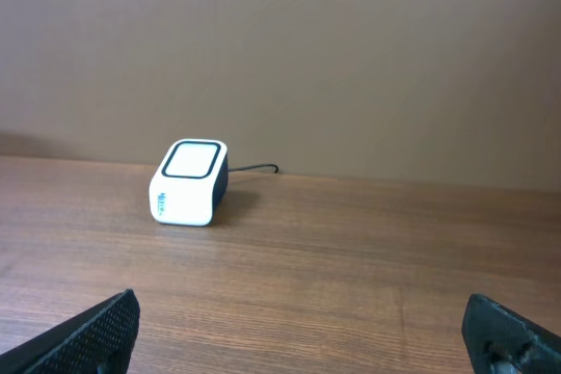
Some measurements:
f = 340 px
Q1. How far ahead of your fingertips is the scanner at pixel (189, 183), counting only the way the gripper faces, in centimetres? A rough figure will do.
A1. Approx. 34 centimetres.

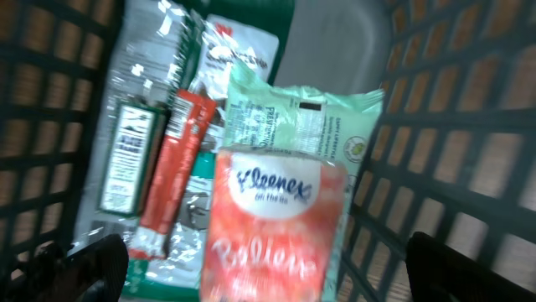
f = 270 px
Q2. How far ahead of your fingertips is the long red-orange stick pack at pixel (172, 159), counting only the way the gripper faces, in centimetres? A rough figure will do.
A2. Approx. 13 centimetres.

